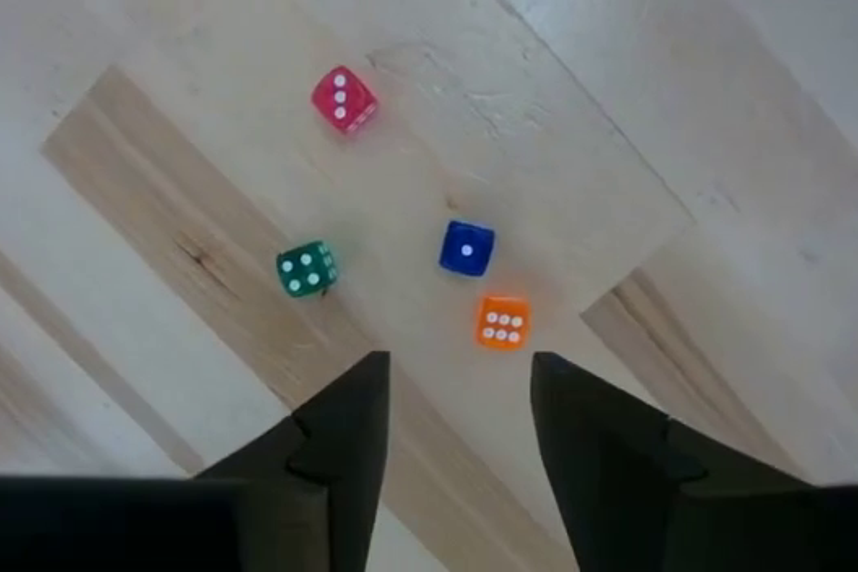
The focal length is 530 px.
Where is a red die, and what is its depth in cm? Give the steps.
Position in the image: (343, 99)
Edges: (322, 79), (364, 121)
Size in pixels = sqrt((364 - 322)**2 + (121 - 79)**2) = 59 px
Real size ~ 1.6 cm
Depth = focal length * real size / size in pixels = 530 * 1.6 / 59 = 14.4 cm
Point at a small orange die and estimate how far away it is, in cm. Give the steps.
Position in the image: (502, 322)
Edges: (478, 319), (529, 326)
Size in pixels = sqrt((529 - 478)**2 + (326 - 319)**2) = 51 px
Real size ~ 1.5 cm
Depth = focal length * real size / size in pixels = 530 * 1.5 / 51 = 15.6 cm
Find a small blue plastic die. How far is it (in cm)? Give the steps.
Position in the image: (467, 247)
Edges: (461, 273), (473, 225)
Size in pixels = sqrt((473 - 461)**2 + (273 - 225)**2) = 49 px
Real size ~ 1.4 cm
Depth = focal length * real size / size in pixels = 530 * 1.4 / 49 = 15.1 cm
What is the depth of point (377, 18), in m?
0.15
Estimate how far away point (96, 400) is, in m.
0.18
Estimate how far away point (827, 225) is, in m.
0.15
